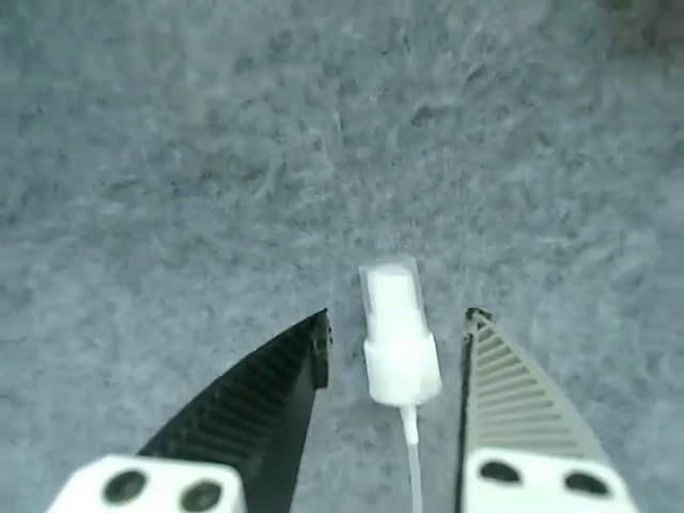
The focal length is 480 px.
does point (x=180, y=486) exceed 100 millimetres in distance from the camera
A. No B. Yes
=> A. No
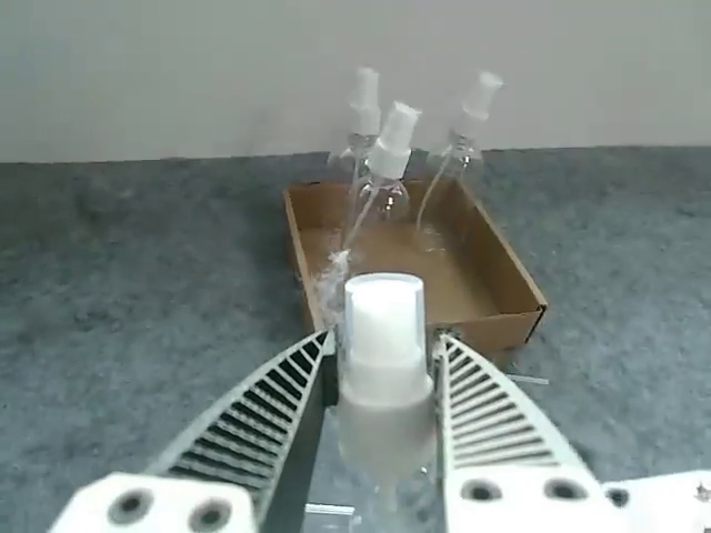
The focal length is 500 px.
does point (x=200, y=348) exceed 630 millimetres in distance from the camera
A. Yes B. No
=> B. No
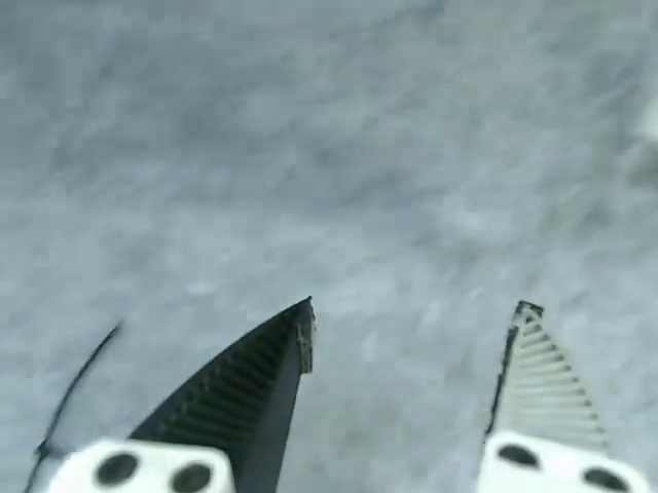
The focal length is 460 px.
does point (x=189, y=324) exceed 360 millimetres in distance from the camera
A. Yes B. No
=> B. No
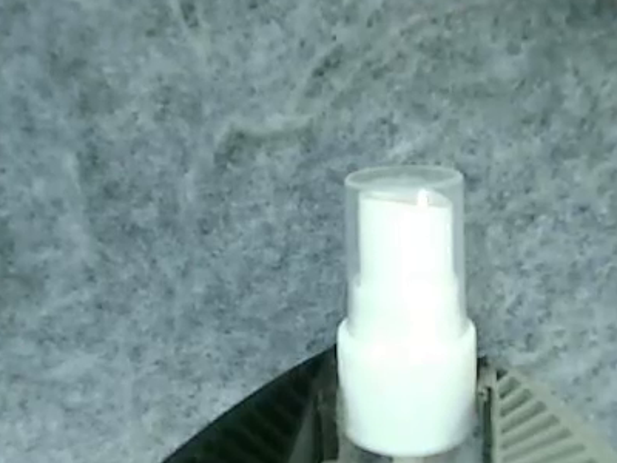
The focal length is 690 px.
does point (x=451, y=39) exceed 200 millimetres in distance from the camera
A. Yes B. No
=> B. No
